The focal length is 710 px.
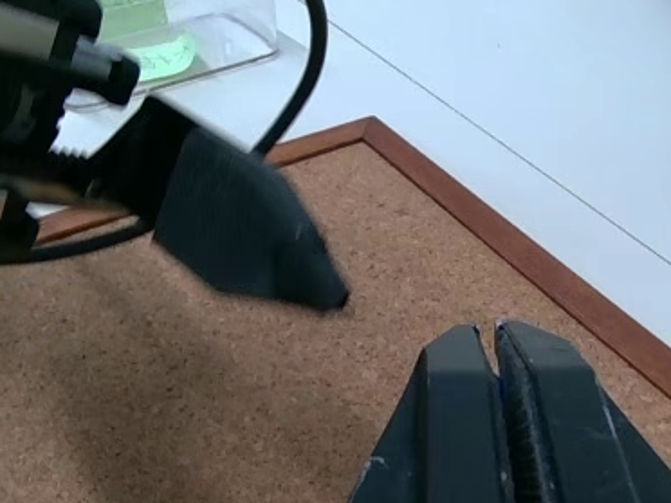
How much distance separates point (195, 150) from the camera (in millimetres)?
158

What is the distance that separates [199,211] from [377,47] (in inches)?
14.62

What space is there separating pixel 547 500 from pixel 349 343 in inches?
7.98

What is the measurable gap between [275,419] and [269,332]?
1.63 inches

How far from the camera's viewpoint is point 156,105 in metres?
0.178

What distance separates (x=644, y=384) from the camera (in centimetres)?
23.8

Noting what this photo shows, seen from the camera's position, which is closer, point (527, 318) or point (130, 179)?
point (130, 179)

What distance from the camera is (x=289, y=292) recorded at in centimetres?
13.8

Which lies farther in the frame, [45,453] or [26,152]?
[45,453]

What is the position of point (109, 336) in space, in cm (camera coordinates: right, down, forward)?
(-8.4, 3.2, 27.4)

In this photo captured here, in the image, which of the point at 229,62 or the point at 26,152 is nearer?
the point at 26,152

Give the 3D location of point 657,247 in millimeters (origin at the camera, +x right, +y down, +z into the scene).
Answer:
(149, -2, 314)

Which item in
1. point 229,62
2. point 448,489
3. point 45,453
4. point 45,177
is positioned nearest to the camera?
point 448,489

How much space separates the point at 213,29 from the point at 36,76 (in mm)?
339

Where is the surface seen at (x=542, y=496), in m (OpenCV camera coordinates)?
(0.019, 0.022, 0.062)

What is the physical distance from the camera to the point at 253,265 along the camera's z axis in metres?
0.143

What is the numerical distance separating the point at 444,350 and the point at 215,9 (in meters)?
0.429

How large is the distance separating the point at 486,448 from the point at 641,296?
25.3cm

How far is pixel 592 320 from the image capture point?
263 millimetres

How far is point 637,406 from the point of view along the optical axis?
0.758ft

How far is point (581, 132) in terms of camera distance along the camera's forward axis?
0.396 metres

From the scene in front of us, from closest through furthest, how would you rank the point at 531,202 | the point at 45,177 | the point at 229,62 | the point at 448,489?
the point at 448,489, the point at 45,177, the point at 531,202, the point at 229,62

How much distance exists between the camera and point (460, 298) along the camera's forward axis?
0.918ft
